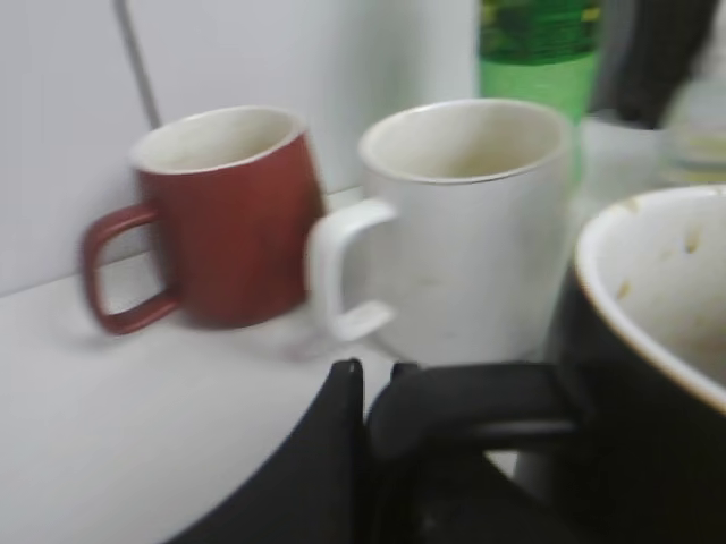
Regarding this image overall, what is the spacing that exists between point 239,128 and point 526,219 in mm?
163

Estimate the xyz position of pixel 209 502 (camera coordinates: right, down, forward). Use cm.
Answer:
(-5.2, 8.5, 19.1)

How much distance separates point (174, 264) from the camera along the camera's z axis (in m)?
0.254

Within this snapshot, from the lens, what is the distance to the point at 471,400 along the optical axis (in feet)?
0.236

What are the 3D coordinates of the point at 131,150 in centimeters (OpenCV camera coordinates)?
(-13.1, -5.8, 31.7)

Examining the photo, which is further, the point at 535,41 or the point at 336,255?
the point at 535,41

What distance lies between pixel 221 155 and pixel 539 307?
178mm

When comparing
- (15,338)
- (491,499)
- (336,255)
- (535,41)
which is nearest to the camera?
(491,499)

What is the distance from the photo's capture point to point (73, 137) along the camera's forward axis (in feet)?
0.987

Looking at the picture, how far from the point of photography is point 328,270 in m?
0.200

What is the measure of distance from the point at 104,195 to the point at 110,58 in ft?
0.249

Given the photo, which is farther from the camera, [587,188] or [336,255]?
[587,188]

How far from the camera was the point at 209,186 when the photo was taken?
0.230m

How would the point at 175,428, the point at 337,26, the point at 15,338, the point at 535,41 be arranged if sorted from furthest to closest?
1. the point at 337,26
2. the point at 15,338
3. the point at 535,41
4. the point at 175,428

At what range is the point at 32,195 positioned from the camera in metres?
0.305

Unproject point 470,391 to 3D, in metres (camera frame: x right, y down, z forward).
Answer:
(0.014, 0.018, 0.073)

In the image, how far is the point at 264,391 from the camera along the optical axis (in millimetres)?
230

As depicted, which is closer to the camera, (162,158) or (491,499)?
(491,499)

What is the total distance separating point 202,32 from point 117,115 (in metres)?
0.065

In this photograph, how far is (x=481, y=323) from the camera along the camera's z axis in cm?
21.6

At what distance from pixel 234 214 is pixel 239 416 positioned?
3.25 inches

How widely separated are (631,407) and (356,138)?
0.328m

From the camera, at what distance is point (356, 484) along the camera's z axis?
78 mm
